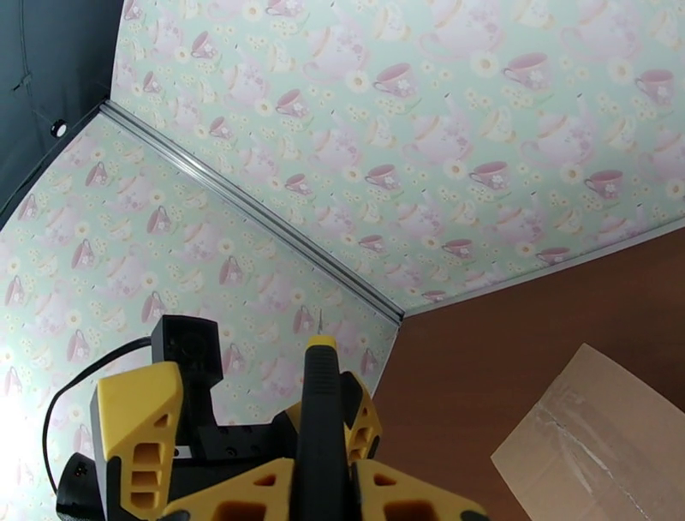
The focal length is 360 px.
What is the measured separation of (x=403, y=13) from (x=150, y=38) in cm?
48.3

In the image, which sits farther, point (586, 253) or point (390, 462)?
point (390, 462)

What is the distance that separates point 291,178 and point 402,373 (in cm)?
46.7

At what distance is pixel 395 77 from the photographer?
1.426ft

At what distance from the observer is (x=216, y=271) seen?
0.760 m

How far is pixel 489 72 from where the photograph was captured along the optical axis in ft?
1.187

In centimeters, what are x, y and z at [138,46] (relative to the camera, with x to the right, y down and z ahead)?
(-38.8, -48.8, 51.3)

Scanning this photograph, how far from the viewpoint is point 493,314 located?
24.06 inches

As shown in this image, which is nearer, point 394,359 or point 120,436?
point 120,436

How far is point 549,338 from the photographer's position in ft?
1.526

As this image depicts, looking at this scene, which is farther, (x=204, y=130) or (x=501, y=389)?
(x=204, y=130)

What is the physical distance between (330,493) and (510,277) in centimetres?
68.5

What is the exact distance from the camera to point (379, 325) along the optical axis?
93.0cm

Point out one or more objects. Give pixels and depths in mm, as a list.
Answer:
- box (592, 428): 194 mm

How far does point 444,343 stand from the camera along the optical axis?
686mm

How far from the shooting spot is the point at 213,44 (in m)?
0.480

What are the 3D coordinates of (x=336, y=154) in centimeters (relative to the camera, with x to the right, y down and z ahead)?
(1.0, -23.5, 60.8)

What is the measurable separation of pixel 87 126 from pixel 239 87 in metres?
0.459
